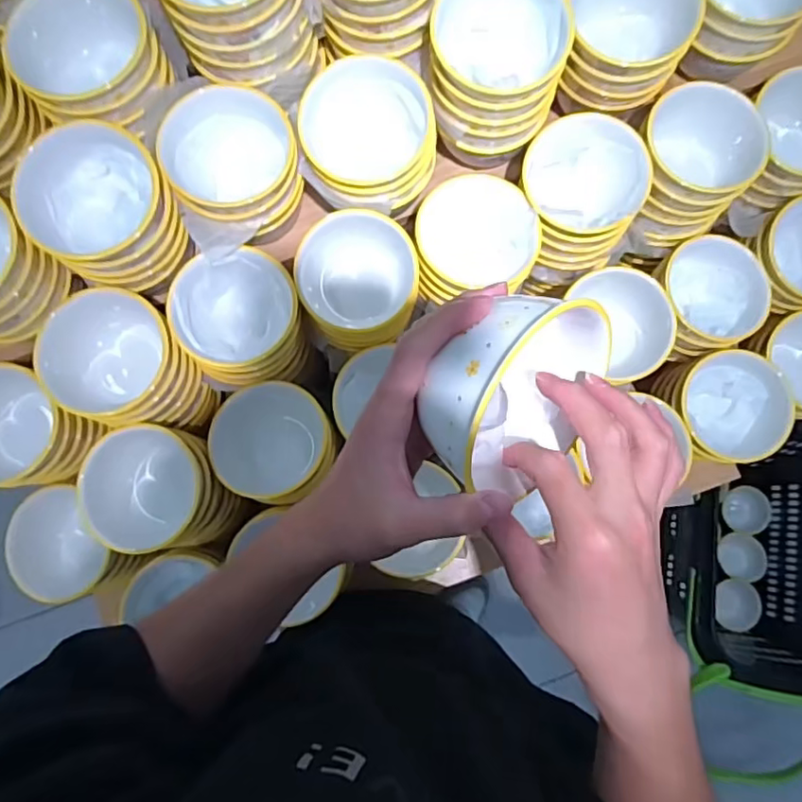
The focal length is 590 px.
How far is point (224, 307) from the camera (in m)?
0.552
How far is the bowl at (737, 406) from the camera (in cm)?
65.0
